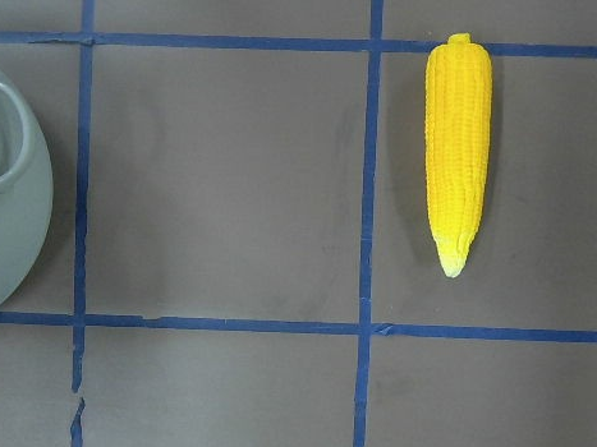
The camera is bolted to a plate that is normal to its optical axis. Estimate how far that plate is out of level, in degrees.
3 degrees

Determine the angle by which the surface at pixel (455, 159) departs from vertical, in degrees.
78 degrees

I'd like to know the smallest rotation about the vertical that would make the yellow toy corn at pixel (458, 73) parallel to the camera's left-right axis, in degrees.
90 degrees

